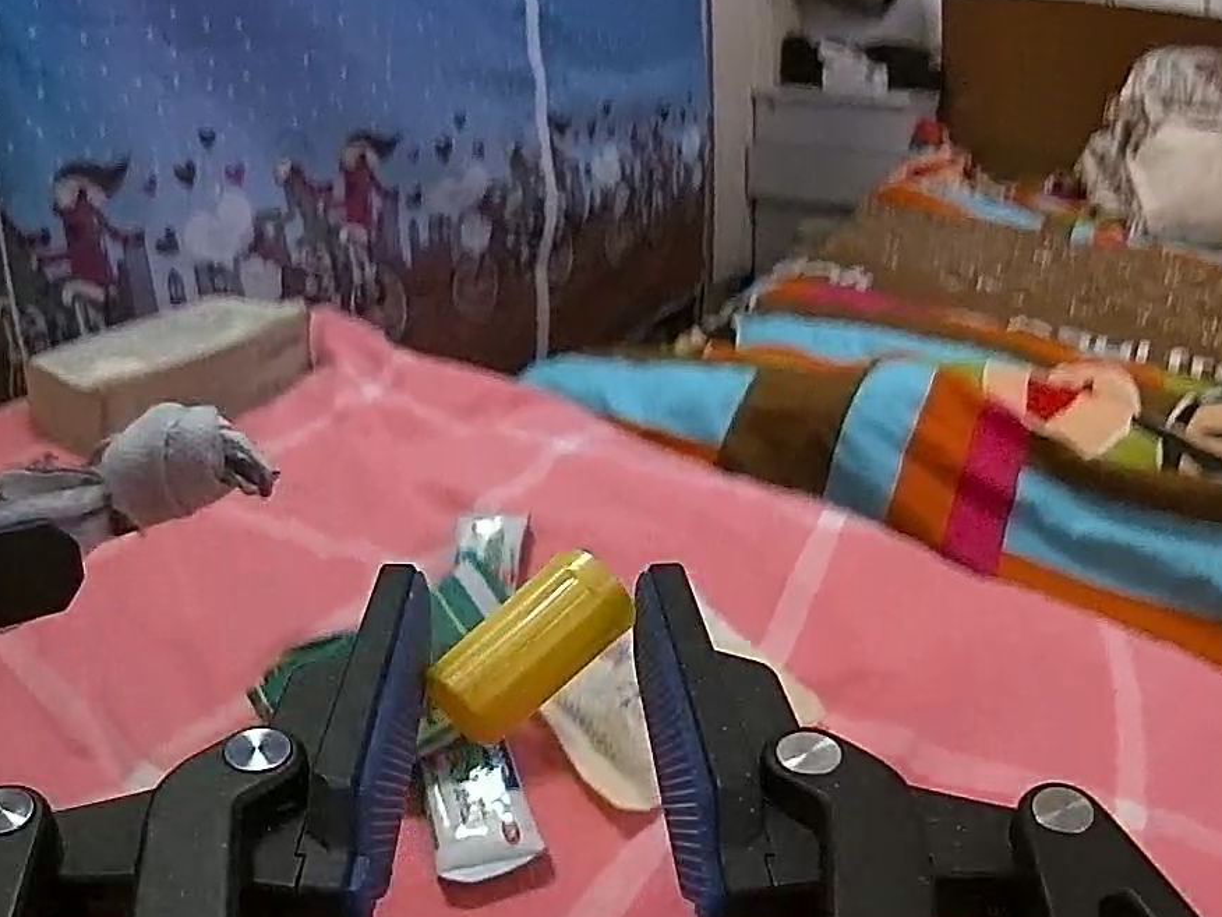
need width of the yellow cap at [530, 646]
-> 0.6 inches
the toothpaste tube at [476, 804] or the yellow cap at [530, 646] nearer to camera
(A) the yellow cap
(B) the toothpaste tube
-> (A)
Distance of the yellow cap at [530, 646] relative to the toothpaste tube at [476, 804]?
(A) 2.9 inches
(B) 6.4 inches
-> (A)
